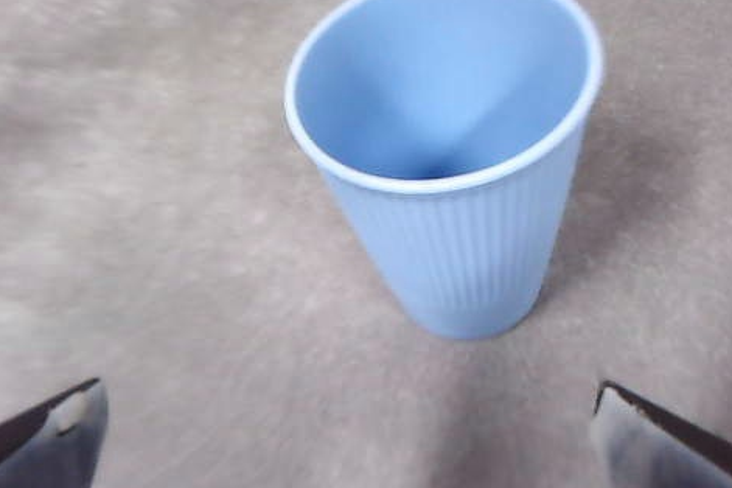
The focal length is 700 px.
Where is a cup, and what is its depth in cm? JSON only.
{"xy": [443, 89], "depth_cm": 23.1}
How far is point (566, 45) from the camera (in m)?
0.192
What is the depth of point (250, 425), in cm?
25.6
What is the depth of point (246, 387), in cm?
26.5
